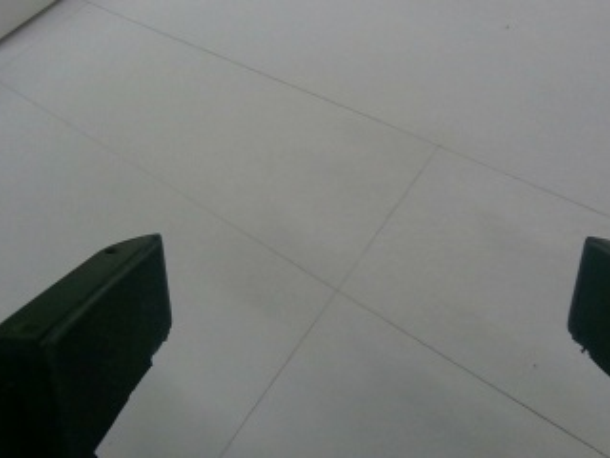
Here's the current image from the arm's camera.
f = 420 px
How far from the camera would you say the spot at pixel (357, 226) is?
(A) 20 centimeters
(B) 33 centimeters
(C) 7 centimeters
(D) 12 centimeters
(A)
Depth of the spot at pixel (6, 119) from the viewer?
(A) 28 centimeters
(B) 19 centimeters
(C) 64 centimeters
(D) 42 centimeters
(A)
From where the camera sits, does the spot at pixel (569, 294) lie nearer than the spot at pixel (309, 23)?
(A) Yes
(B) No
(A)
